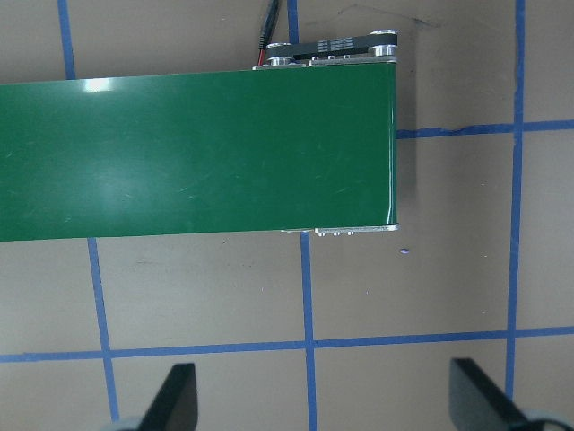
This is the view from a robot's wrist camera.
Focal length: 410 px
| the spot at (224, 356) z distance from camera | 50.0 centimetres |
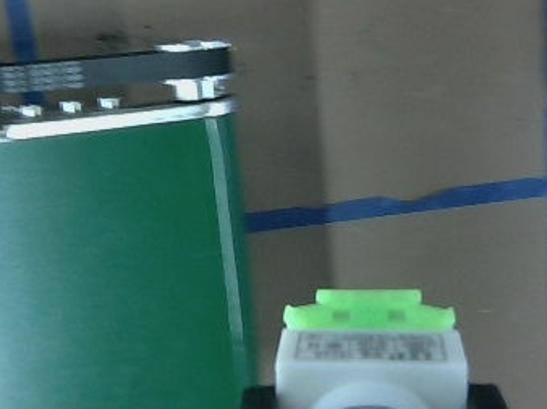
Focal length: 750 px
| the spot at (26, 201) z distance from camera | 28.2 centimetres |
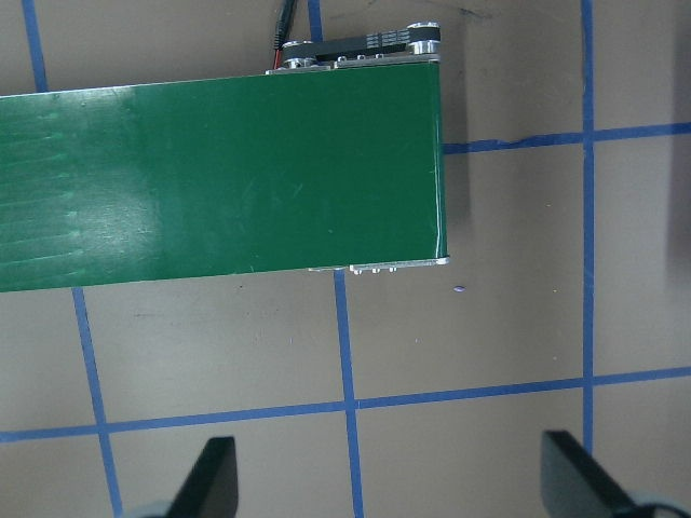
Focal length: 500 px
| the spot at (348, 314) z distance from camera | 47.9 centimetres |
